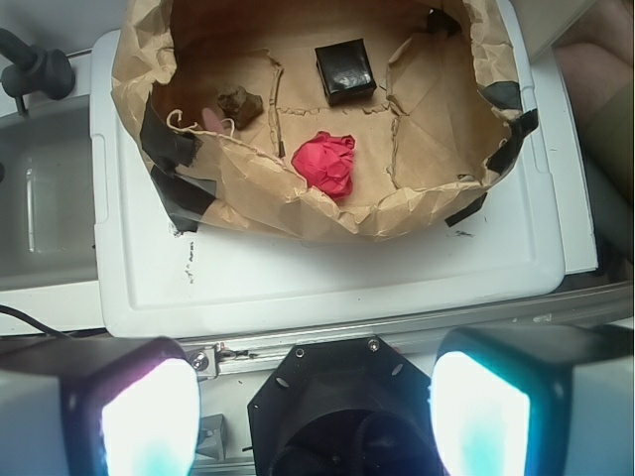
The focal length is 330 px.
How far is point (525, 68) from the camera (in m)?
0.281
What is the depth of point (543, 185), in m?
0.275
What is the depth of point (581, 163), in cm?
27.4
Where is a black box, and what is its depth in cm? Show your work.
Pixel: (345, 71)
Edge pixels: (337, 43), (353, 101)
Size in pixels = sqrt((353 - 337)^2 + (101 - 43)^2) = 60 px
Real size: about 4.9 cm
Distance from the camera = focal length * real size / size in pixels = 330 * 4.9 / 60 = 27.0 cm
